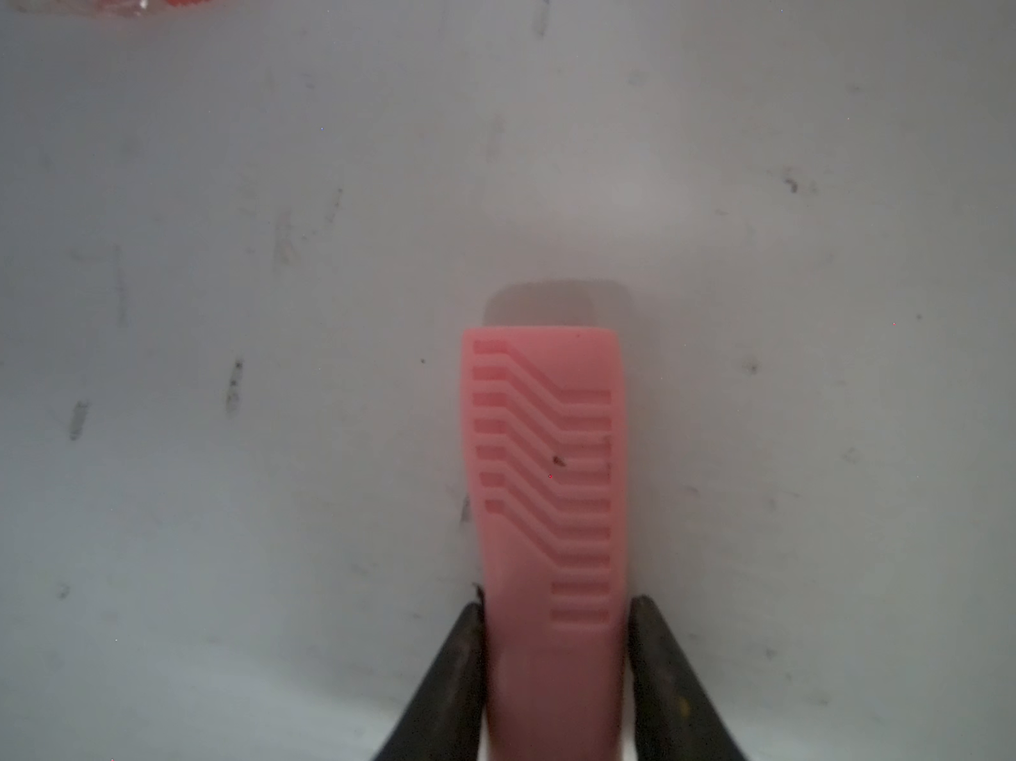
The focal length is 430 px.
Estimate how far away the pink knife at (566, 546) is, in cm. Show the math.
Actual span ~ 2.8 cm
Endpoints: (479, 548), (626, 545)
Span in the image = sqrt((626 - 479)**2 + (548 - 545)**2) = 147 px
Depth = focal length * actual span / span in the image = 430 * 2.8 / 147 = 8.2 cm
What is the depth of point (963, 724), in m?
0.09
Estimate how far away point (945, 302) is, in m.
0.10
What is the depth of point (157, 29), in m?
0.11
